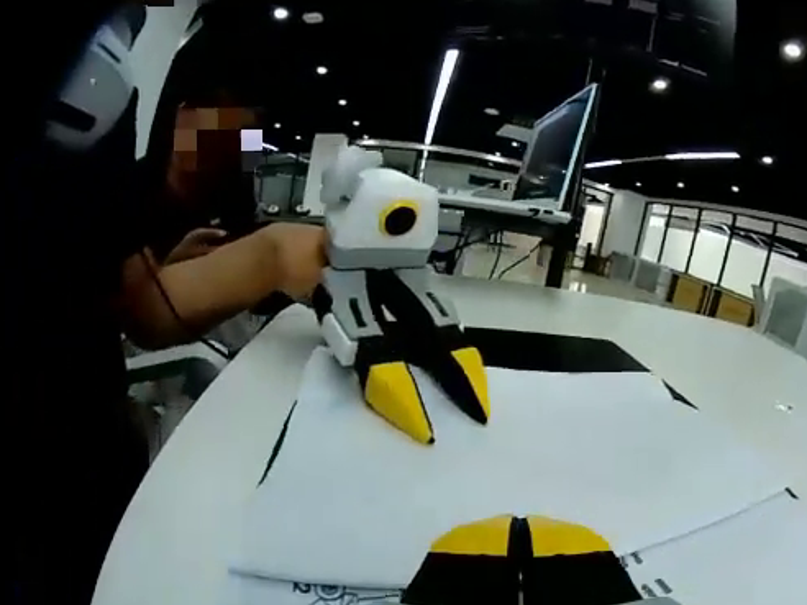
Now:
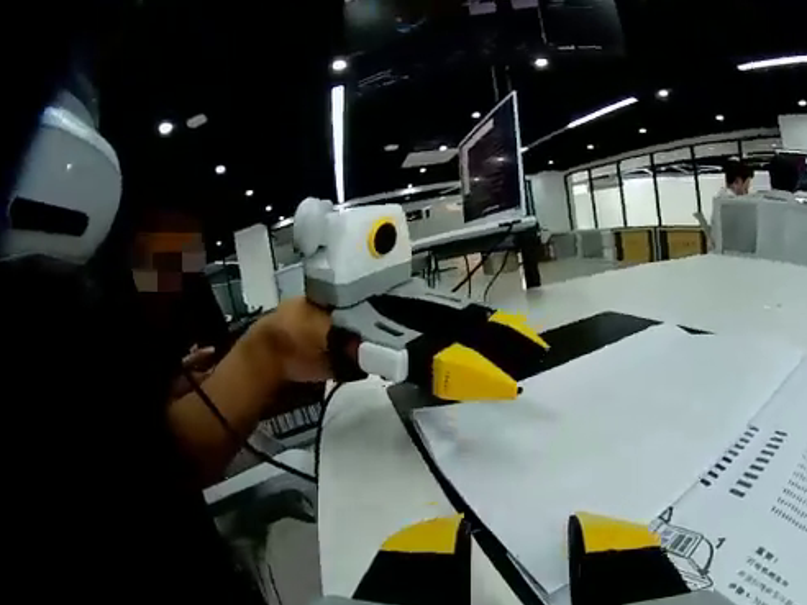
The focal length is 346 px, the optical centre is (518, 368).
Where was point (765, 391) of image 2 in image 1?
[712, 508]
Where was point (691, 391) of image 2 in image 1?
[622, 468]
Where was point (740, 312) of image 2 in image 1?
[744, 398]
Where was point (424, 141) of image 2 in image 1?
[524, 117]
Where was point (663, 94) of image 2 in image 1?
[767, 160]
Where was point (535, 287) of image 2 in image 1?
[553, 288]
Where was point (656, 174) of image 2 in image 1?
[733, 236]
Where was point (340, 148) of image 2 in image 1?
[442, 92]
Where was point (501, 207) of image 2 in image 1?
[544, 194]
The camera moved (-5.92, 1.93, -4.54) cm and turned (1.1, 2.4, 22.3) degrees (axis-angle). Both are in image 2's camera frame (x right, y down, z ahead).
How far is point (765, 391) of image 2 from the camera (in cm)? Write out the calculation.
In image 1: (712, 508)
Lens distortion: too large to triangulate
Estimated depth ≈ 20.9 cm
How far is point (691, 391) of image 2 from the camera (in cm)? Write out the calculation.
In image 1: (622, 468)
Lens distortion: too large to triangulate
Estimated depth ≈ 23.8 cm
